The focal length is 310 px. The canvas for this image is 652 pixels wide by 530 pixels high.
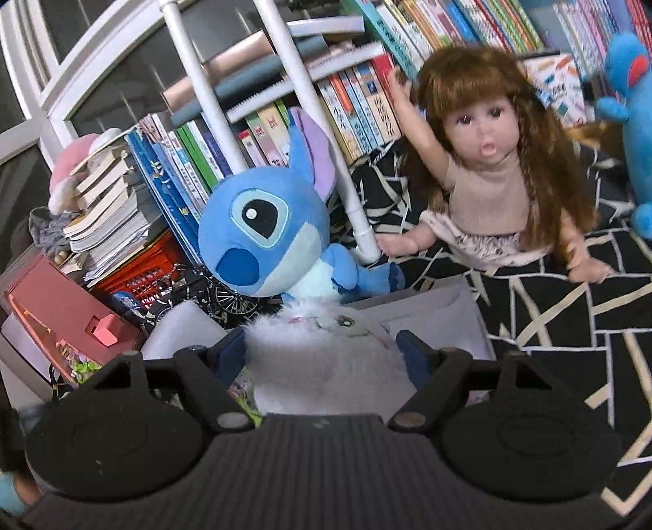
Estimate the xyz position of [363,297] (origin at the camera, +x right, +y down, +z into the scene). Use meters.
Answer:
(0.040, 0.035, 0.292)

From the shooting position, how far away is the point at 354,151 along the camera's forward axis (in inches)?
13.90

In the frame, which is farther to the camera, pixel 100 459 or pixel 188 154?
pixel 188 154

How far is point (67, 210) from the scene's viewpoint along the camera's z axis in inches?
15.46

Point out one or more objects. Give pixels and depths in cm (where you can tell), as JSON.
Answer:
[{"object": "foam block", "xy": [183, 330], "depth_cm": 20.7}, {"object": "pink toy house", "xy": [61, 318]}, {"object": "white fluffy plush toy", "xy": [326, 354]}]

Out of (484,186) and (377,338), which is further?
(484,186)

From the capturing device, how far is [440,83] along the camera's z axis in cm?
20.0

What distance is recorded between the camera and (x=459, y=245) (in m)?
0.294

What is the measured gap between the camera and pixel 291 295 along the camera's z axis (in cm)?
31.3

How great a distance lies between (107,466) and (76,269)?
0.500 metres

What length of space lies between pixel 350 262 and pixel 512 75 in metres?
0.230

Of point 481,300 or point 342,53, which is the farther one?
point 342,53

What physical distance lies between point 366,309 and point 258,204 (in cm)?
13.6

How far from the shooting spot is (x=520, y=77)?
17.5 cm

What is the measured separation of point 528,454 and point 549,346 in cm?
20.5

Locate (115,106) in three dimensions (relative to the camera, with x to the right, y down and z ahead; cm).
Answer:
(-52.4, -39.1, 56.3)

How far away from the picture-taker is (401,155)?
1.044 ft

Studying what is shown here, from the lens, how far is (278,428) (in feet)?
0.190
